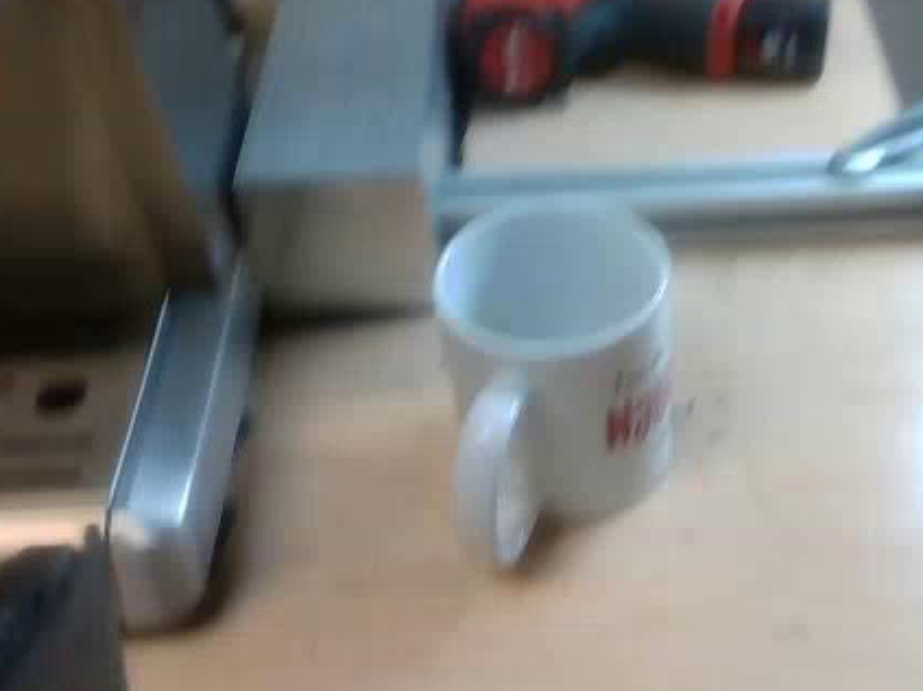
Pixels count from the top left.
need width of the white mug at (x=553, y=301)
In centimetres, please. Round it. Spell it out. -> Eight centimetres
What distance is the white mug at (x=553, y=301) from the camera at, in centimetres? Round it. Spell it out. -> Fifty centimetres
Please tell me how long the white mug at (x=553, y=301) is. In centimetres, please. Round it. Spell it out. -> Eleven centimetres
